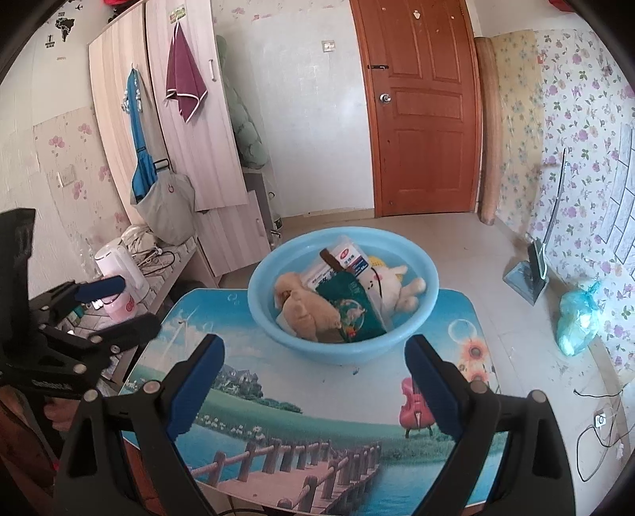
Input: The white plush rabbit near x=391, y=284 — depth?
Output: From where the picture was taken, the white plush rabbit near x=391, y=284 is about 298 mm away.
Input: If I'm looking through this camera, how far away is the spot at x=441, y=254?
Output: The spot at x=441, y=254 lies at roughly 1339 mm from the camera.
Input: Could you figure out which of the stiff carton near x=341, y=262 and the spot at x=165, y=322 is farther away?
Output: Checking the stiff carton near x=341, y=262 against the spot at x=165, y=322, the farther from the camera turns out to be the spot at x=165, y=322.
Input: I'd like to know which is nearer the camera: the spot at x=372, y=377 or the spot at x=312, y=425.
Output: Looking at the spot at x=372, y=377 and the spot at x=312, y=425, what sits nearer the lens is the spot at x=312, y=425.
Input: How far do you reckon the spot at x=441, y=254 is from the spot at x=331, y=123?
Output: A string stretched from the spot at x=441, y=254 to the spot at x=331, y=123 would measure 1084 mm.
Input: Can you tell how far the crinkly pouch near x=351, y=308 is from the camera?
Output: Relative to the camera, the crinkly pouch near x=351, y=308 sits at a depth of 256 mm.
